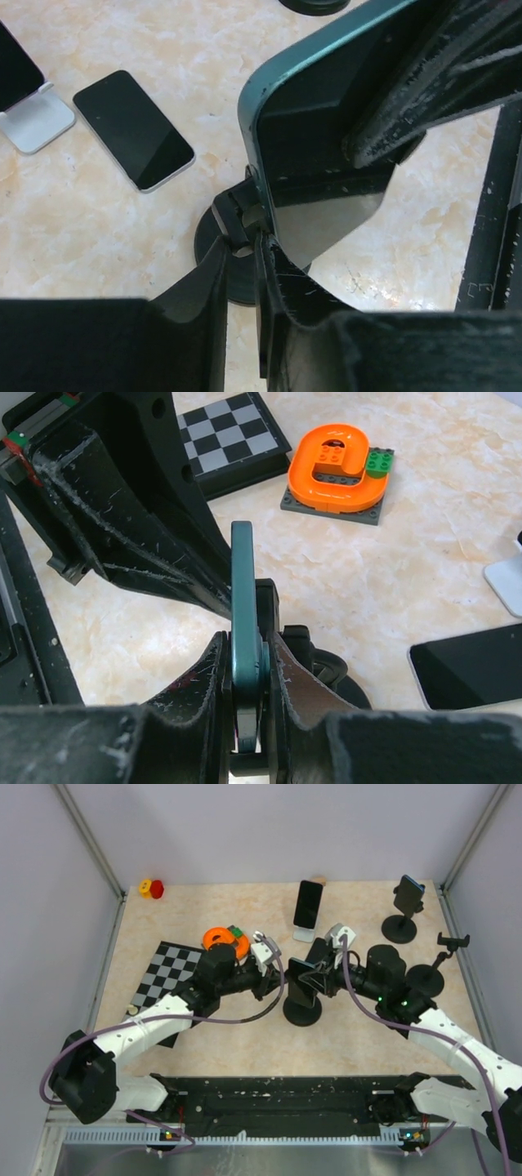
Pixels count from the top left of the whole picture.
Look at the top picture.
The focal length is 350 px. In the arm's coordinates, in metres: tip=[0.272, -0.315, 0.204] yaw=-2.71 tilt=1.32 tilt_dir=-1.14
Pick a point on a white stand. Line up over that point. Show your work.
White stand: pixel (33, 122)
Spot straight below the gripper: (247, 241)
Offset right in the image ≈ -0.226 m
Offset up in the image ≈ 0.184 m
Image right, in the arm's axes = (cos(yaw), sin(yaw)) = (cos(-2.71), sin(-2.71)) = (-0.908, -0.418)
Image up, in the arm's axes = (-sin(yaw), cos(yaw)) = (0.418, -0.908)
Move = offset right * image right + offset up * image up = -0.226 * (-0.908, -0.418) + 0.184 * (0.418, -0.908) = (0.282, -0.073) m
New position = tip + move = (0.272, -0.315) + (0.282, -0.073) = (0.554, -0.388) m
Length of the move = sqrt(0.282^2 + (-0.073)^2) = 0.291 m
Lined up before moving (within 0.02 m)? 0.291 >= 0.02, so no
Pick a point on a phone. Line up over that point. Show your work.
Phone: pixel (304, 122)
Spot straight below the gripper: (247, 241)
Offset right in the image ≈ 0.013 m
Offset up in the image ≈ 0.011 m
Image right, in the arm's axes = (cos(yaw), sin(yaw)) = (cos(-2.71), sin(-2.71)) = (-0.908, -0.418)
Image up, in the arm's axes = (-sin(yaw), cos(yaw)) = (0.418, -0.908)
Move = offset right * image right + offset up * image up = 0.013 * (-0.908, -0.418) + 0.011 * (0.418, -0.908) = (-0.007, -0.015) m
New position = tip + move = (0.272, -0.315) + (-0.007, -0.015) = (0.265, -0.330) m
Length of the move = sqrt((-0.007)^2 + (-0.015)^2) = 0.017 m
Lined up before moving (within 0.02 m)? 0.017 < 0.02, so yes
